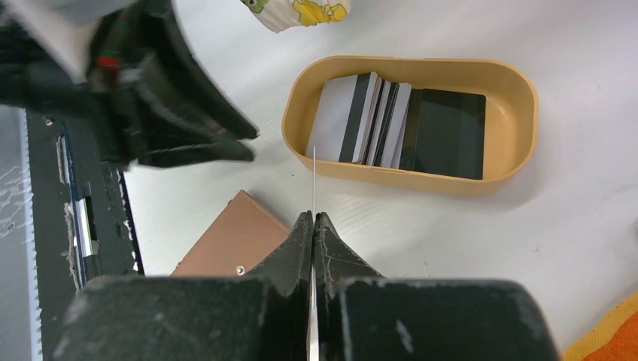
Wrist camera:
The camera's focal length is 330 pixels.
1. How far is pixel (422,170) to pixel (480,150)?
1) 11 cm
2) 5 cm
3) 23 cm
2
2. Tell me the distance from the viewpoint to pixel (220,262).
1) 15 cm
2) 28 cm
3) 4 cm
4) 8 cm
2
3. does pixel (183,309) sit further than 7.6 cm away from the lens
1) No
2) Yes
1
